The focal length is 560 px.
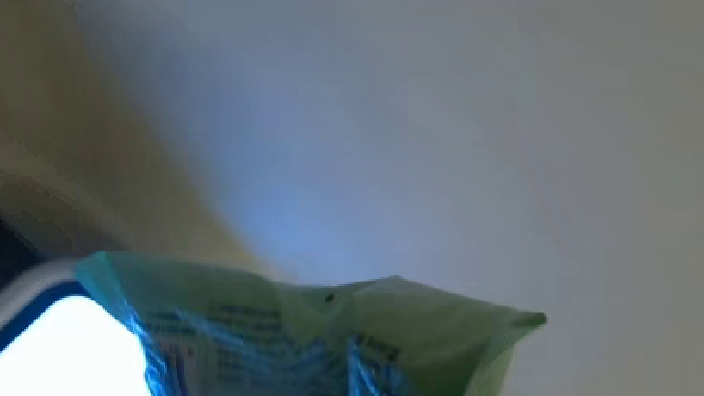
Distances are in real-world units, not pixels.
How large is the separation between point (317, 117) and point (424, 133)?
36 millimetres

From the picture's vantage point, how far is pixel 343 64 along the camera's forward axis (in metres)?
0.174

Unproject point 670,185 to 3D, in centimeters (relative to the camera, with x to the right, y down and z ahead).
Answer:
(9.2, -0.4, 15.3)

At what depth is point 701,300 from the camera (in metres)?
0.167

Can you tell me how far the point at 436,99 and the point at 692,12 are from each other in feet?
0.230

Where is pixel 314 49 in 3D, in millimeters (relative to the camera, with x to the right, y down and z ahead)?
(-11, -45, 175)

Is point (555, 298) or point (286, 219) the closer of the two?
point (555, 298)

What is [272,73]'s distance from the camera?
0.608 feet

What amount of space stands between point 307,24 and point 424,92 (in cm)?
4.0

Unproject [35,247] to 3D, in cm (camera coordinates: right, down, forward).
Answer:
(-15.2, 2.4, 28.2)

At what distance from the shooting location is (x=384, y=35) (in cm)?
16.4

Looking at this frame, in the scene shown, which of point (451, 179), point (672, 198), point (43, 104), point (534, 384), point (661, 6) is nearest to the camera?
point (661, 6)

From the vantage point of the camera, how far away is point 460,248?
0.628ft

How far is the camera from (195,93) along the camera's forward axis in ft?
0.660

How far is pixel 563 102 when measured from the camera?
15.4cm

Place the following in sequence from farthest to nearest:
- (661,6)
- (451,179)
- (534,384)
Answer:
1. (534,384)
2. (451,179)
3. (661,6)

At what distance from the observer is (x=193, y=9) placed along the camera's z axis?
7.25 inches

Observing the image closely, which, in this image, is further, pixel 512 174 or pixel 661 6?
pixel 512 174

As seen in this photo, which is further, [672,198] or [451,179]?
[451,179]

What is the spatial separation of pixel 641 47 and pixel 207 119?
0.465 feet

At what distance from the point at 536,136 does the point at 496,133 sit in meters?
0.012

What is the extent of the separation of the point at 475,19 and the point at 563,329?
0.367 feet

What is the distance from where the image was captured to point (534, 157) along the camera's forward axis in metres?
0.165
